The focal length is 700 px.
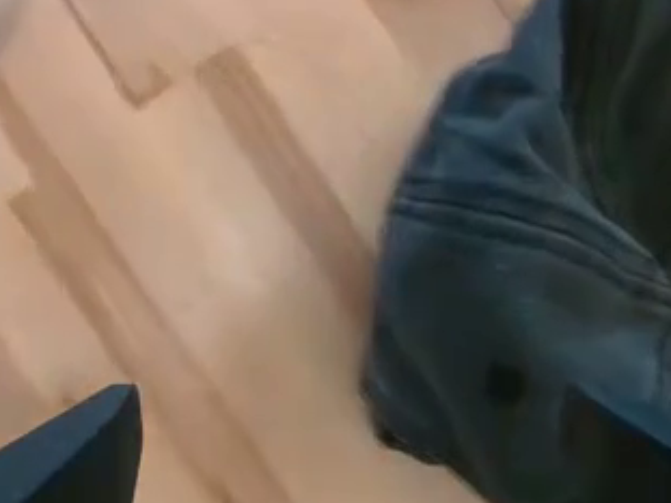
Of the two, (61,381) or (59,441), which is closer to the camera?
(59,441)

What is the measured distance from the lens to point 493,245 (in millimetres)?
178

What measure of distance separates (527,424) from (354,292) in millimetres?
84

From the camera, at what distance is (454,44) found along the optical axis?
0.24 m

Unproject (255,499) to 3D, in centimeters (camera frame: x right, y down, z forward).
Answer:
(-2.8, 8.7, 23.9)

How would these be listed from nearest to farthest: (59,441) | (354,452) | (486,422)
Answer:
(59,441)
(486,422)
(354,452)

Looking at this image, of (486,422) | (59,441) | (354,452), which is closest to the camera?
(59,441)

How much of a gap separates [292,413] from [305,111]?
105mm

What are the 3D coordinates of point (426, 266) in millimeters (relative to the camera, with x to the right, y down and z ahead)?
(24, 4, 187)

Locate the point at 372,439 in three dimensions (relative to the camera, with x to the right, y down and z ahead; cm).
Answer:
(1.3, 6.5, 23.8)

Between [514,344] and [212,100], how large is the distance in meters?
0.14

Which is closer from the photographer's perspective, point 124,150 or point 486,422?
point 486,422

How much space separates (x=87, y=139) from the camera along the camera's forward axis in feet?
0.82

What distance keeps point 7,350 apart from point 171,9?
13.5 centimetres

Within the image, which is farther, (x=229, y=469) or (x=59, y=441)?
(x=229, y=469)

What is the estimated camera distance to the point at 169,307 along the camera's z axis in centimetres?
24.5

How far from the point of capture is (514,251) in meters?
0.18

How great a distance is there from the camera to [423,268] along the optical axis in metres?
0.19

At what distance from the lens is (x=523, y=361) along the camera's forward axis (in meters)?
0.17

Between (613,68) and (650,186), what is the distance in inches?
1.53

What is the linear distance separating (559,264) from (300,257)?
0.315 ft

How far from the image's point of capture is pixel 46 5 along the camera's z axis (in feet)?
0.83

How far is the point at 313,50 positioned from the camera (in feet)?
0.81
